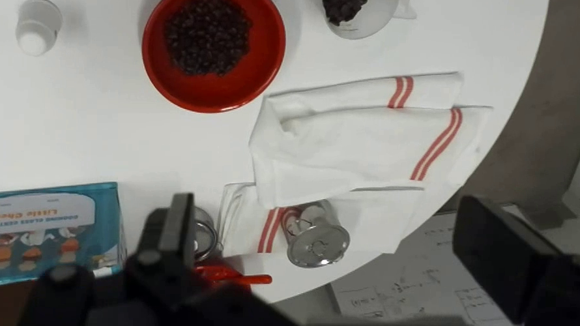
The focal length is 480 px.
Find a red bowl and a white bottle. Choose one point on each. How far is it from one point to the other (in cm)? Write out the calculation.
Red bowl: at (210, 92), depth ≈ 59.2 cm
White bottle: at (40, 16), depth ≈ 49.7 cm
Offset across the image ≈ 18.5 cm
Depth offset = 59.2 − 49.7 = 9.5 cm
Distance = √(offset across the image² + depth offset²) = √(18.5² + 9.5²) = 20.8 cm
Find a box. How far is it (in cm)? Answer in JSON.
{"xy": [11, 233], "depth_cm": 61.8}
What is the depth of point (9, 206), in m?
0.656
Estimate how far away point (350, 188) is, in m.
0.723
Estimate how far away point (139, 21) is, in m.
0.549
